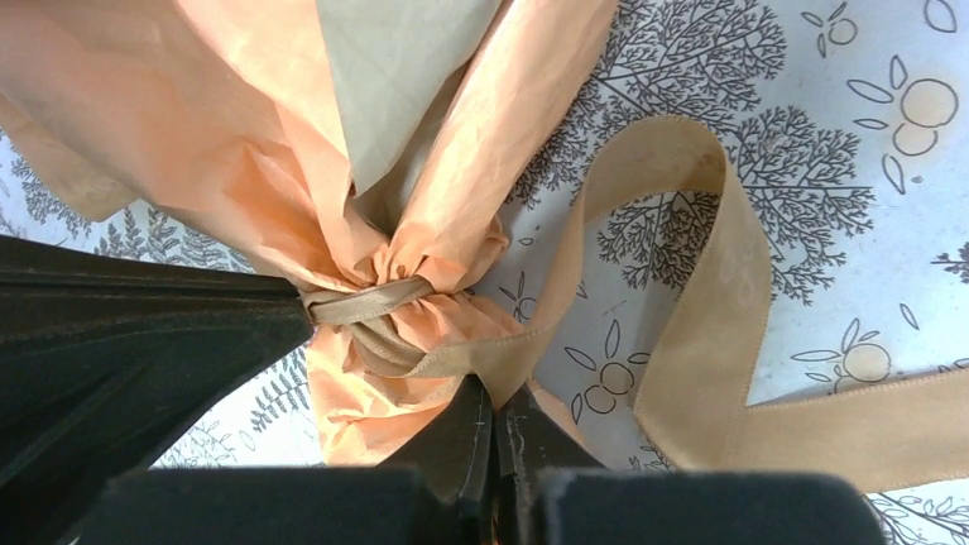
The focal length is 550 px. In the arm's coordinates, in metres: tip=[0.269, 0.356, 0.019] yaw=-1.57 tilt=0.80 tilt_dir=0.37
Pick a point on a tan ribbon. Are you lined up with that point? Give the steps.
Tan ribbon: at (910, 433)
Where the gripper would land if lowered straight down: (515, 364)
Error right in the image: about 0.100 m
Error up in the image: about -0.008 m
Image right, in the arm's axes = (cos(yaw), sin(yaw)) = (cos(-1.57), sin(-1.57)) = (0.001, -1.000)
Image up, in the arm's axes = (-sin(yaw), cos(yaw)) = (1.000, 0.001)
Move = error right * image right + error up * image up = 0.100 * (0.001, -1.000) + (-0.008) * (1.000, 0.001) = (-0.008, -0.100) m
Goal = tip + move = (0.269, 0.356) + (-0.008, -0.100) = (0.261, 0.256) m
Distance to move = sqrt((-0.008)^2 + (-0.100)^2) = 0.100 m
Lined up (within 0.02 m)? 0.100 >= 0.02, so no
